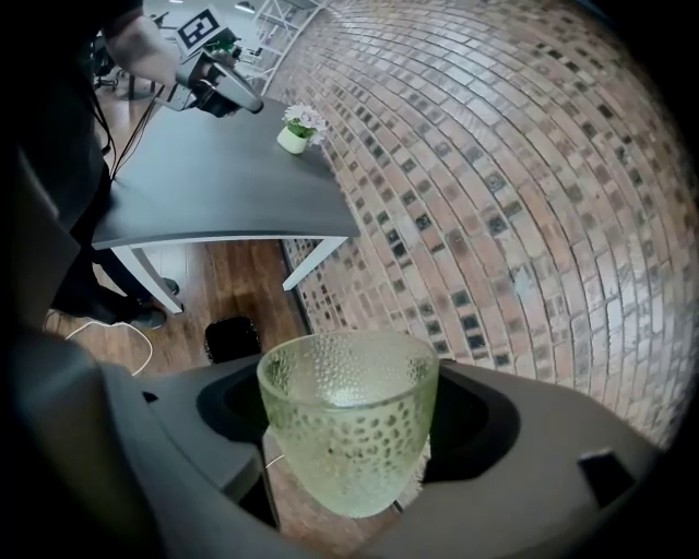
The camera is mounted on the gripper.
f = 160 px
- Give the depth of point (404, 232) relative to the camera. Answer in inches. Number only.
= 20.9
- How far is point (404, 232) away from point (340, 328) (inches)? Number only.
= 22.9
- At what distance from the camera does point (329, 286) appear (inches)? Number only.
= 33.9
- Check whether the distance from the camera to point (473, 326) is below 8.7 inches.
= nope
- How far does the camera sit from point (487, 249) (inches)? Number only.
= 14.3
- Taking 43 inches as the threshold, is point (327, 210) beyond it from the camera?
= nope
